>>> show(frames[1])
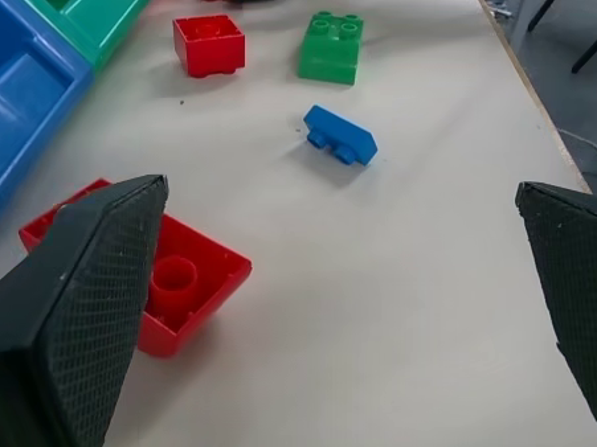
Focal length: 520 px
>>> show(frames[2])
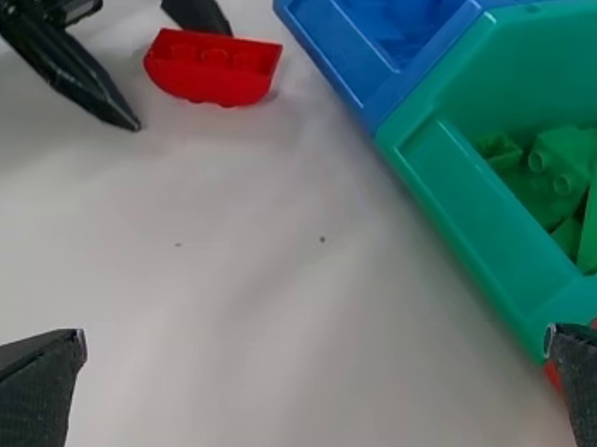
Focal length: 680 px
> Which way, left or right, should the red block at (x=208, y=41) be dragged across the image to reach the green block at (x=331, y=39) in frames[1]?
Right
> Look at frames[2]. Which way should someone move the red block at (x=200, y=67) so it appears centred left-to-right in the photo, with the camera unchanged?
Right
